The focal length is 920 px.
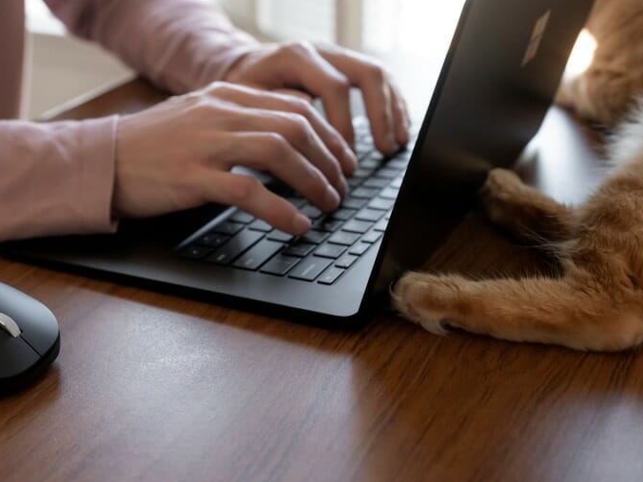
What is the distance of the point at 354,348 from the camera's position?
0.67m

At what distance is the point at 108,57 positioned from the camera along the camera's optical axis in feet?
8.32

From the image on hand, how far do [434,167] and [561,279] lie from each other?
0.17 m

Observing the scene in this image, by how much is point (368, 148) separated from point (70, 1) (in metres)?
0.54

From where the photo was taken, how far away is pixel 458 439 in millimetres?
583

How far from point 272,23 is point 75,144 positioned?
1482mm

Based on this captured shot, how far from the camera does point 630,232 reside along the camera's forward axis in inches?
31.4

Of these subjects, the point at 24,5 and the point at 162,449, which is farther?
the point at 24,5

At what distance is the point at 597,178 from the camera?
3.19 ft

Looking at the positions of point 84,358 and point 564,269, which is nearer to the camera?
point 84,358

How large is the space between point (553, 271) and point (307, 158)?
238 mm

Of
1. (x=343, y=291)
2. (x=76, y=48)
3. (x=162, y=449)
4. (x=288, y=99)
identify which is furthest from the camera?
(x=76, y=48)

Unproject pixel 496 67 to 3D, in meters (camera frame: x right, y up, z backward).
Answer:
(0.14, 0.14, -0.74)

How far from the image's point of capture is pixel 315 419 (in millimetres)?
601

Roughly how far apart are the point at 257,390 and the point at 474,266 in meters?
0.26

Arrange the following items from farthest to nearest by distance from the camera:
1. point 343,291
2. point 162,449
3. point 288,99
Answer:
1. point 288,99
2. point 343,291
3. point 162,449

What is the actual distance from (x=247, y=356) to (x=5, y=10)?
722mm

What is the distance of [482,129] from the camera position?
0.80 metres

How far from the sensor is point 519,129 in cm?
96

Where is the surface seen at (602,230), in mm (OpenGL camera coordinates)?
(246, 9, -813)

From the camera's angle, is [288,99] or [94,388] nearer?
[94,388]

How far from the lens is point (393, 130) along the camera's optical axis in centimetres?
101

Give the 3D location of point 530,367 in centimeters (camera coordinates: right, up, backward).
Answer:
(15, -9, -66)
